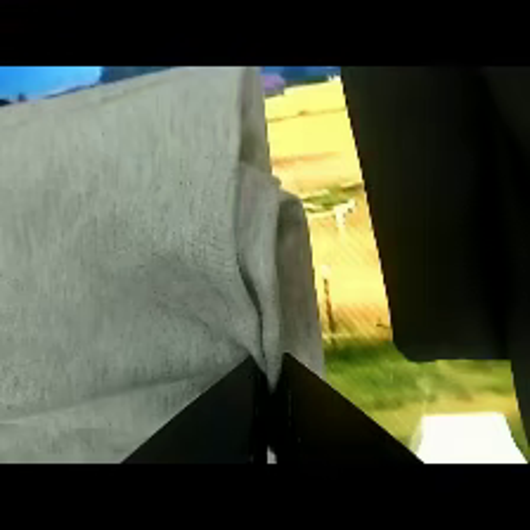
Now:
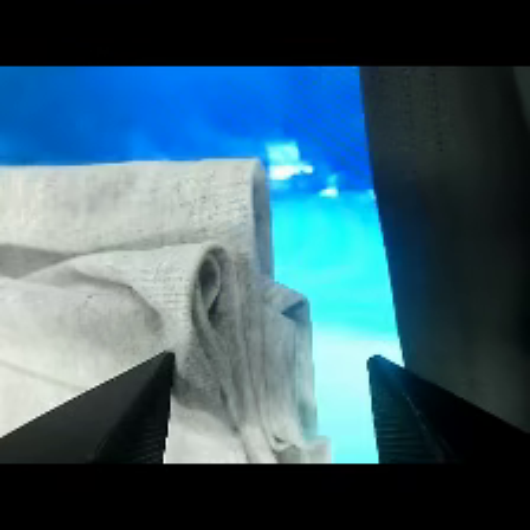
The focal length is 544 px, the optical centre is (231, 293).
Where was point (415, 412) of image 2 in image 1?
on the gripper
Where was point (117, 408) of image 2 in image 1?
on the gripper
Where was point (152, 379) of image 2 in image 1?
on the gripper
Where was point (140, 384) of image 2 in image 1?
on the gripper
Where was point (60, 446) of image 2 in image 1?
on the gripper
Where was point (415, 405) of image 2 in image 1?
on the gripper
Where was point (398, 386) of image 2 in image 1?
on the gripper
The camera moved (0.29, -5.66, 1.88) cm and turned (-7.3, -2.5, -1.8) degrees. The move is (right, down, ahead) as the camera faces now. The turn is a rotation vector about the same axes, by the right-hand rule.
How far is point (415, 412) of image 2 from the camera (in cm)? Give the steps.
Match in image 1: it moves with the camera, so can't triangulate
Depth ≈ 13.4 cm
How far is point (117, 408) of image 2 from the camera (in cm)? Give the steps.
Match in image 1: it moves with the camera, so can't triangulate
Depth ≈ 12.8 cm
